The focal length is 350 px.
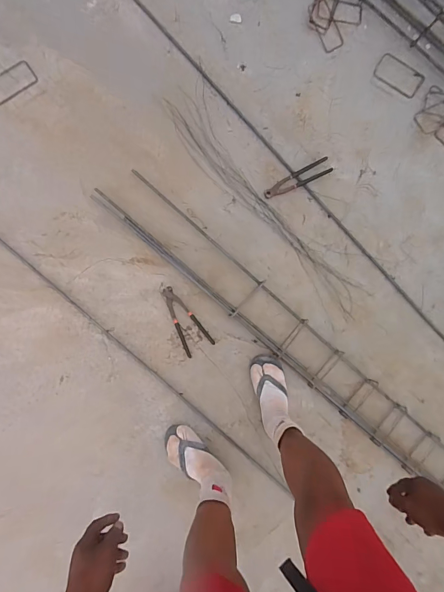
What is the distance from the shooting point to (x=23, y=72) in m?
1.060

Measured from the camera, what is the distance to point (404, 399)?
122.4 centimetres

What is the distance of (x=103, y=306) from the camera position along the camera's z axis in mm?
1088

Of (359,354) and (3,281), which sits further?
(359,354)

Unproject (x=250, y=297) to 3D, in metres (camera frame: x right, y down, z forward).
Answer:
(0.089, 0.005, 1.117)

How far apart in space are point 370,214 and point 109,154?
865 millimetres

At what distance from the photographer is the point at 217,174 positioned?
3.693 ft

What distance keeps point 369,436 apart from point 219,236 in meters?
0.818

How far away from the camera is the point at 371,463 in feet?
3.888

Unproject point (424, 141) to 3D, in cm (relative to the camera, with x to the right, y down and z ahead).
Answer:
(68.9, -52.5, 119.5)

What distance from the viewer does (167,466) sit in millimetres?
1106

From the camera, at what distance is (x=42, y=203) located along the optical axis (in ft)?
3.520

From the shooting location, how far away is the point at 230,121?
1127 millimetres

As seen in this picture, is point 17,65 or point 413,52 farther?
point 413,52

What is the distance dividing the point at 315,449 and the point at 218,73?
3.735ft

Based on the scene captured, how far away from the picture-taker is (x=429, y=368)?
3.967 feet

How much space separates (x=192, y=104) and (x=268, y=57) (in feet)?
0.974

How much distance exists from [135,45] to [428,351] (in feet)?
4.492

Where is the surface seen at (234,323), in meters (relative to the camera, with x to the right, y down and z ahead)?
(0.040, 0.087, 1.119)

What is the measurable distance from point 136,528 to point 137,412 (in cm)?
37.4
